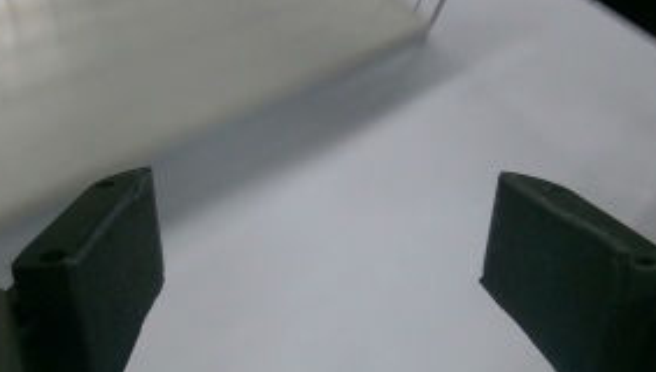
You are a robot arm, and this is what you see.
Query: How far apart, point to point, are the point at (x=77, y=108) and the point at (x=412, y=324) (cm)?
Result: 21.0 centimeters.
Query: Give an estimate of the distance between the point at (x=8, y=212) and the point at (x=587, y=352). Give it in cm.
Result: 23.2 centimeters.
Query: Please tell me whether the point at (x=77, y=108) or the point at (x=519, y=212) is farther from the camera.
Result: The point at (x=77, y=108).
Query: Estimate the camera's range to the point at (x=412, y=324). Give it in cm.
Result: 25.6 centimeters.
